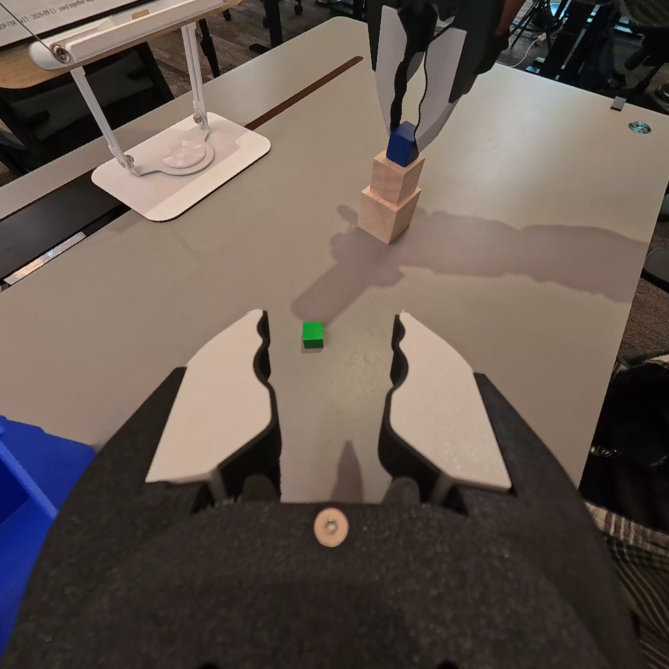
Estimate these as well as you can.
**Question:** Find which of the dark strip at x=304, y=92 and the small green cube at x=313, y=335 lies farther from the camera.
**Answer:** the dark strip

**Question:** Distance from camera to the smaller cube at x=398, y=177: does it exceed 12 centimeters? Write 1 for yes and 0 for no.
**Answer:** 1

**Question:** how much further back is the white tablet stand at x=181, y=163 compared to the bigger cube at x=383, y=217
Roughly is fine.
**Answer:** 7 centimeters

